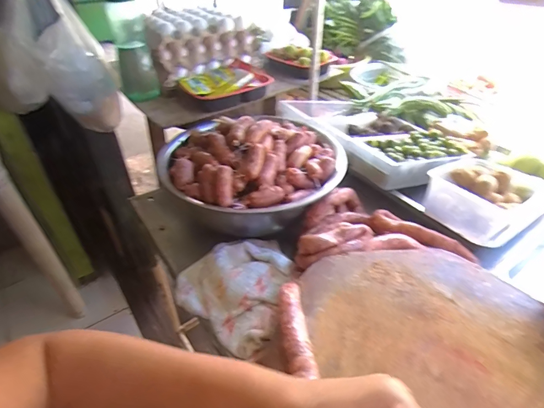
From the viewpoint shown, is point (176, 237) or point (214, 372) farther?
point (176, 237)

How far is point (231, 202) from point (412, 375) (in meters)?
0.368

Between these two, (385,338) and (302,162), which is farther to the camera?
(302,162)

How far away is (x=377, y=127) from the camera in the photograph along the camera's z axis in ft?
2.987

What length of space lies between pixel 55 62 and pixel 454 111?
3.352ft

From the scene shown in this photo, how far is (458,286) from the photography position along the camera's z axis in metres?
0.493

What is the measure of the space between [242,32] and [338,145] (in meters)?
0.445

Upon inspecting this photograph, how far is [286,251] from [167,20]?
0.671 metres

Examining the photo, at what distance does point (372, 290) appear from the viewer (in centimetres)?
49.1

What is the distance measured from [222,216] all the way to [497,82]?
3.792ft

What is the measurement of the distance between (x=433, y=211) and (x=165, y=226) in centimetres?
53.2

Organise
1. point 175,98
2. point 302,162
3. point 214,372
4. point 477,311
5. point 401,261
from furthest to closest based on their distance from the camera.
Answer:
point 175,98, point 302,162, point 401,261, point 477,311, point 214,372

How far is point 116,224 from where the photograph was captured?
1.303m

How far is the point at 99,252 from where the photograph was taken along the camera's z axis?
1372 mm

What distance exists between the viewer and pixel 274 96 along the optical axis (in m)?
0.976

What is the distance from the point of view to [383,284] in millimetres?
499

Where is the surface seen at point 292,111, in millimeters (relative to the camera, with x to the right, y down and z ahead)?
(58, -255, 966)

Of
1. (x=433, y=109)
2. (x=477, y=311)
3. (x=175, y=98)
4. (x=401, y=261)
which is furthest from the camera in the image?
(x=433, y=109)

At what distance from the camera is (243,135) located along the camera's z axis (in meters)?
0.662

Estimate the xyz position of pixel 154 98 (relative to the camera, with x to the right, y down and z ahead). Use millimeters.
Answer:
(-309, -276, 915)

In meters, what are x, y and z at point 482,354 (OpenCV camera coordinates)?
(0.250, 0.179, 0.415)

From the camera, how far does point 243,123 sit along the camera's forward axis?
67.4 cm

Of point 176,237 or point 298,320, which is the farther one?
point 176,237
